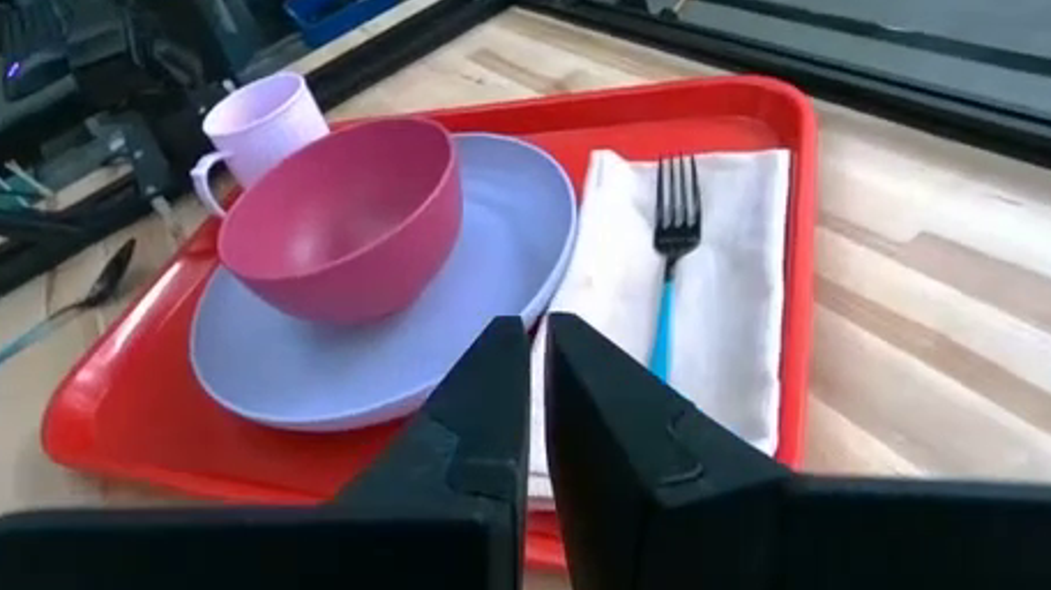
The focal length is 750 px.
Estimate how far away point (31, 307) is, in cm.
64.1
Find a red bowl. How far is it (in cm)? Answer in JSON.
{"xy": [339, 229], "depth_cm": 49.5}
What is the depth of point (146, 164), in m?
0.712
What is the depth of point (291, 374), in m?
0.435
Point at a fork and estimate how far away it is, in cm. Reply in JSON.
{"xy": [678, 180], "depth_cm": 44.1}
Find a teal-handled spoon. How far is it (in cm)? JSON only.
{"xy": [109, 280], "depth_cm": 61.7}
